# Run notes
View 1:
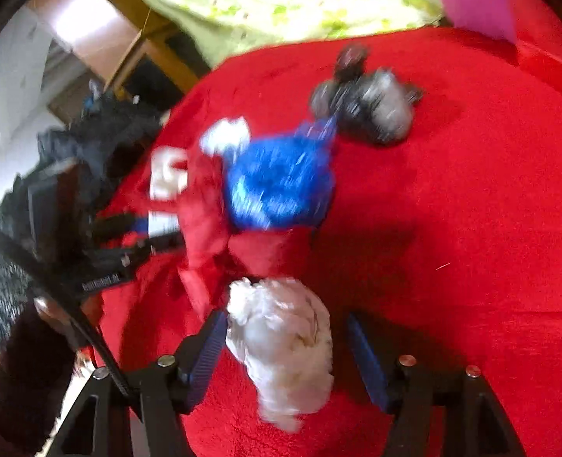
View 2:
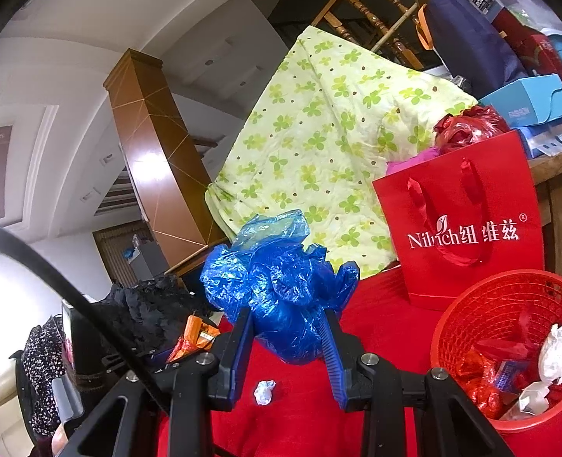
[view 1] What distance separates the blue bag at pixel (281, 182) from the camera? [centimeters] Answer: The camera is separated from the blue bag at pixel (281, 182) by 12.5cm.
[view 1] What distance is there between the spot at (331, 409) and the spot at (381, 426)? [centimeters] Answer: The direct distance between the spot at (331, 409) and the spot at (381, 426) works out to 2.6cm.
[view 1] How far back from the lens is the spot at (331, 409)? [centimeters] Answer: The spot at (331, 409) has a depth from the camera of 8.6cm.
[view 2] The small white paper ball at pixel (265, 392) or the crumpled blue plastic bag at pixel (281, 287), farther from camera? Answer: Depth comparison of the small white paper ball at pixel (265, 392) and the crumpled blue plastic bag at pixel (281, 287): the farther is the small white paper ball.
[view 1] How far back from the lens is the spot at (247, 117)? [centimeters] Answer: Relative to the camera, the spot at (247, 117) sits at a depth of 38.5cm.
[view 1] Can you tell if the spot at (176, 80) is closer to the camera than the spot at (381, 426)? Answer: No.
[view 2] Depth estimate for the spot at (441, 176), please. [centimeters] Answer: From the lens, the spot at (441, 176) is about 34.7cm away.
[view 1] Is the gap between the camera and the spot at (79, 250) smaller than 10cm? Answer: No.
